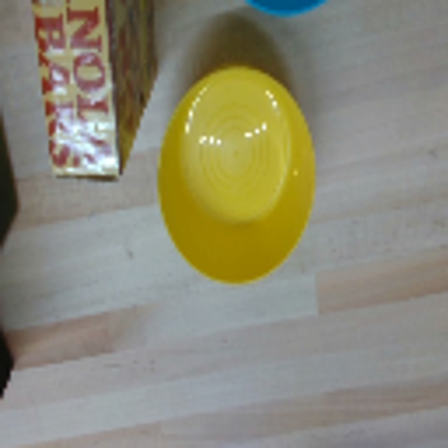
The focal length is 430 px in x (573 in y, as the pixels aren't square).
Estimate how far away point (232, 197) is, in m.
0.346
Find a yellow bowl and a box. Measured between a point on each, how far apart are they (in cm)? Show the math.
Yellow bowl: pixel (239, 173), depth ≈ 34.1 cm
Box: pixel (96, 89), depth ≈ 19.8 cm
Difference in the image plane ≈ 7.2 cm
Depth difference = 34.1 − 19.8 = 14.3 cm
Straight-line distance = √(difference in the image plane² + depth difference²) = √(7.2² + 14.3²) = 16.0 cm
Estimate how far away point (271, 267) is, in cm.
32.4
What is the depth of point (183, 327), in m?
0.404
